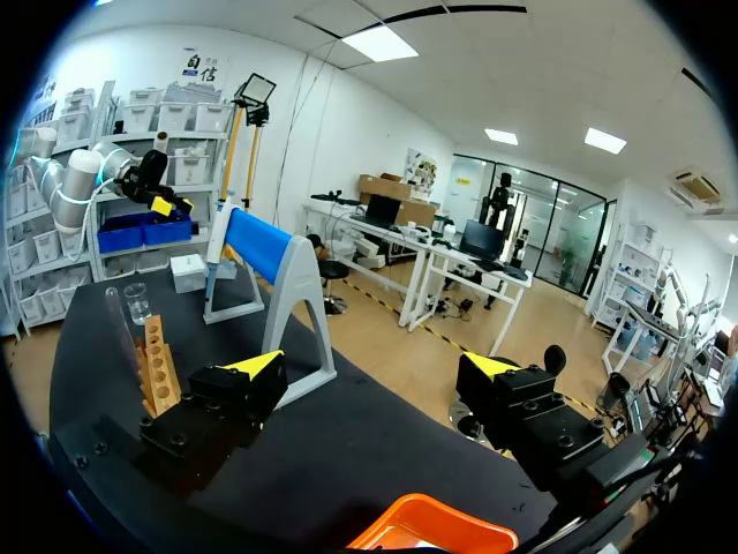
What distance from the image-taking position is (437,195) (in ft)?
17.556

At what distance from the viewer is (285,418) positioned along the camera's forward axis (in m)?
0.310

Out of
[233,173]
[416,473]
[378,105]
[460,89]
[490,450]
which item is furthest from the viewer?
[378,105]

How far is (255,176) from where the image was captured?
2233mm

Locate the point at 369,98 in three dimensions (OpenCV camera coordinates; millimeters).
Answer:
(-66, -2512, 2922)

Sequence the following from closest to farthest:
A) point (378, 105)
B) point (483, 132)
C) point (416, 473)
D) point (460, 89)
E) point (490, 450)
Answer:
point (416, 473) < point (490, 450) < point (460, 89) < point (378, 105) < point (483, 132)

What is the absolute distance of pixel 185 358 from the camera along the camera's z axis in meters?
0.347

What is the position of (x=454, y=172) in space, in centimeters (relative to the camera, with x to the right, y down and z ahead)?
(199.1, -241.3, 543.0)

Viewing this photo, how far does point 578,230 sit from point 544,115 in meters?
2.979

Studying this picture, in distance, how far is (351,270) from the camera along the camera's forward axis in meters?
3.038

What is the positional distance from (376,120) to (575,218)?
4.492 m

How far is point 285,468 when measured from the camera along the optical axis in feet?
0.755

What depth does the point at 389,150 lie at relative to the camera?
11.990 feet

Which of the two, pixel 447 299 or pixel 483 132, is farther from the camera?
pixel 483 132

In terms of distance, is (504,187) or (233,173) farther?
(504,187)

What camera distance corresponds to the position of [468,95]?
243.7cm

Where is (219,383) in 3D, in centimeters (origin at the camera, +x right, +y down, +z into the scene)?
(-4.9, 3.6, 6.0)

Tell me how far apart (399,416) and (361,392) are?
0.081 metres

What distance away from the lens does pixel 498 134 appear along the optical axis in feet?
11.549

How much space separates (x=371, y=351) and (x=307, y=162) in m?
2.280

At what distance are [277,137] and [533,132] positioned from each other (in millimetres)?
3693

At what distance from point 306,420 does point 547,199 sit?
18.855 ft

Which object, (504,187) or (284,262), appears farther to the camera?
(504,187)
